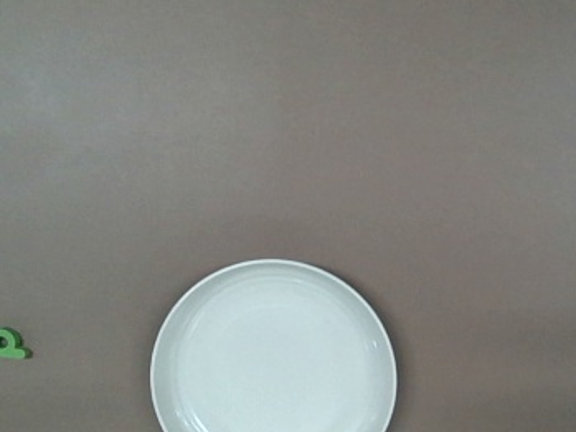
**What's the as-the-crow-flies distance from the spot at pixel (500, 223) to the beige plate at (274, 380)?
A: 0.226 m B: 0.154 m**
A: 0.226 m

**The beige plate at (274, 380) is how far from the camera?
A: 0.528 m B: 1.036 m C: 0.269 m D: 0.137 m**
A: 0.528 m

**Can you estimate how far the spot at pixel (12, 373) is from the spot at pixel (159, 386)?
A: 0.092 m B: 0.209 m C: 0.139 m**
C: 0.139 m

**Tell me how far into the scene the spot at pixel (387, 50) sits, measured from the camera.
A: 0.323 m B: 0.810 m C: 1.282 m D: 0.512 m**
D: 0.512 m

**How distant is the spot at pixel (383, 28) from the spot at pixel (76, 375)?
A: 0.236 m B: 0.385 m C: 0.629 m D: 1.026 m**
B: 0.385 m

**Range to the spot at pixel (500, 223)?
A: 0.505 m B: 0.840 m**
A: 0.505 m

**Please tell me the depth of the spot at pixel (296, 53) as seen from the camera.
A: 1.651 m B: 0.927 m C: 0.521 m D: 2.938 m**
C: 0.521 m

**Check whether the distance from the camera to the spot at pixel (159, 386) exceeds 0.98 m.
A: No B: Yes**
A: No

